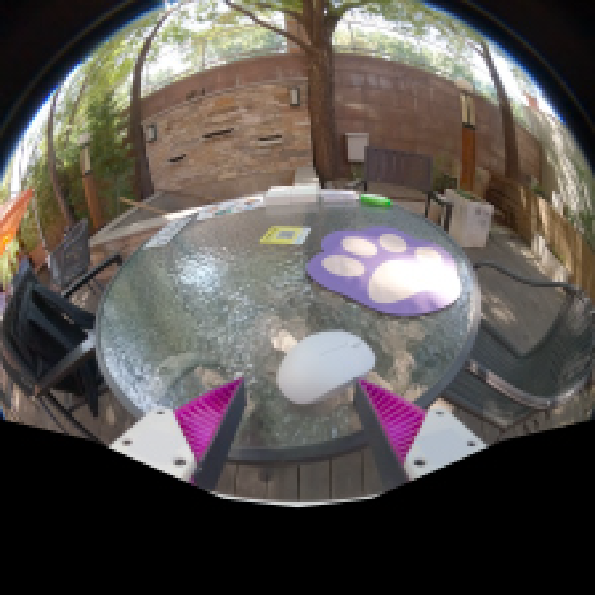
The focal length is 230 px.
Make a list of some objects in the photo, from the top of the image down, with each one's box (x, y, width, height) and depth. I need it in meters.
white box: [345, 133, 24, 29], 2.720 m
brown metal bench: [345, 146, 88, 56], 1.304 m
white box: [295, 165, 24, 21], 2.412 m
white box: [446, 189, 48, 58], 1.740 m
white box: [321, 189, 38, 13], 0.656 m
green object: [361, 194, 32, 13], 0.605 m
purple paw mouse pad: [305, 226, 155, 90], 0.356 m
yellow card: [260, 226, 51, 18], 0.480 m
white computer mouse: [276, 332, 99, 72], 0.200 m

